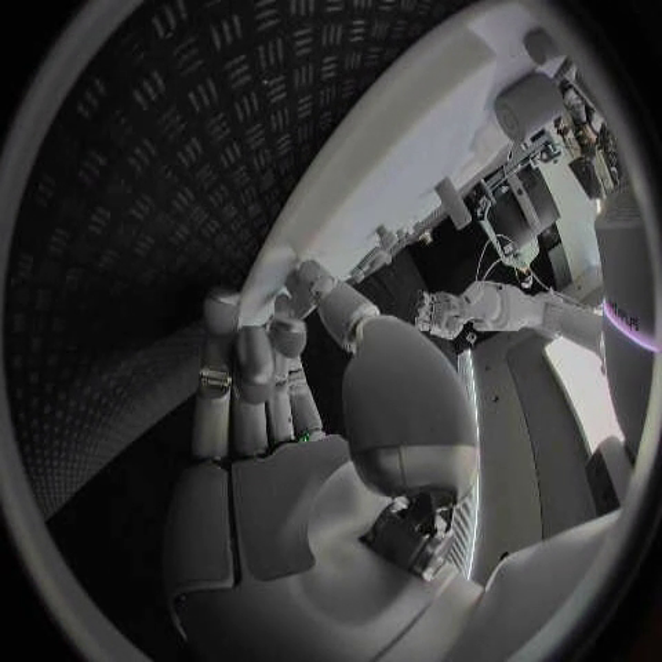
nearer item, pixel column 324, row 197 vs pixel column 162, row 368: pixel column 324, row 197
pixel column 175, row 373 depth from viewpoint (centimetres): 12.3
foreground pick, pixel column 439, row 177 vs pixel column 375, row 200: pixel column 375, row 200
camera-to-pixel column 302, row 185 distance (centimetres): 6.5
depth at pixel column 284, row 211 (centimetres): 7.4
